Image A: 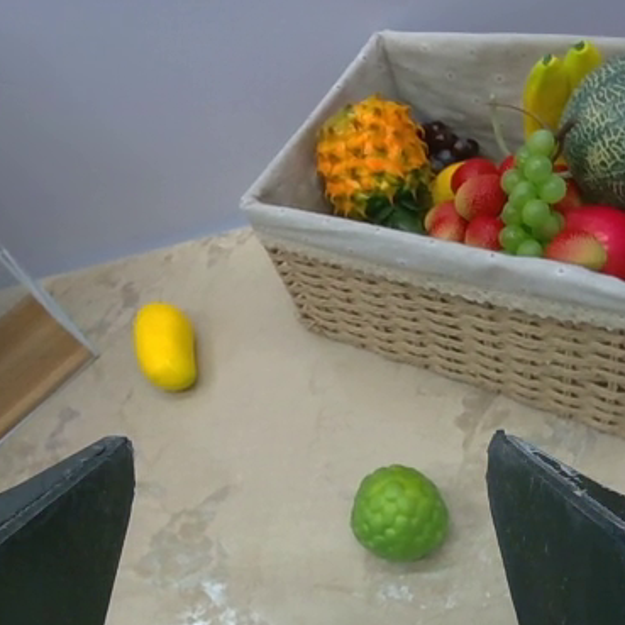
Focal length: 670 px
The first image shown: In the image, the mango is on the left.
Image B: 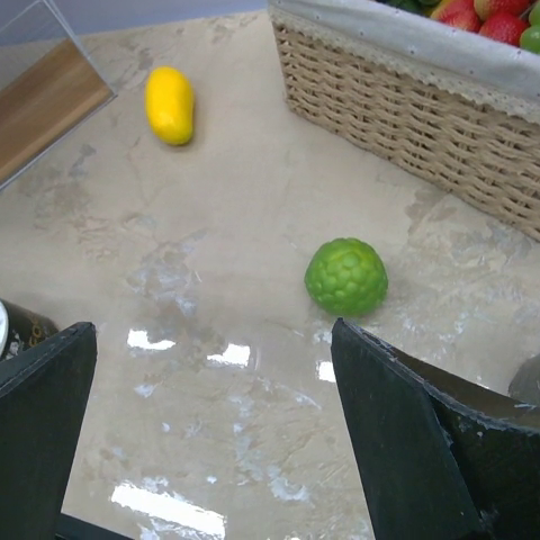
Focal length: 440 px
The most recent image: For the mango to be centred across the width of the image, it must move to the right.
